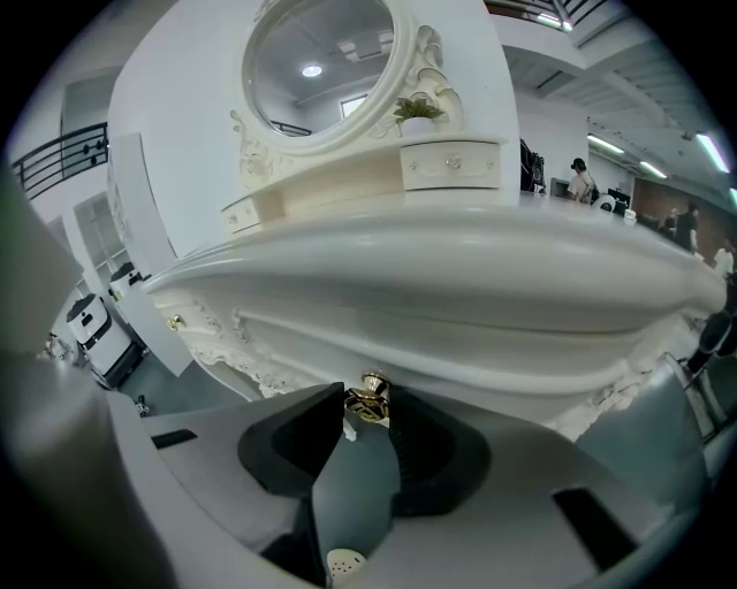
1. Compute the depth of the spot at column 252, row 217 in camera coordinates. No need to be exact.
0.40 m.
2. Find the distance between the spot at column 279, row 147 and the camera. No need to be exact.
0.37 m.
3. What's the camera's distance to the spot at column 266, row 223? No need to be exact.
0.42 m.
4. If I'm looking through this camera, how far away is the spot at column 270, row 197? No need to be exact.
0.41 m.
5. Under 0.6 m from the camera, the spot at column 243, row 228? Yes or no?
Yes.
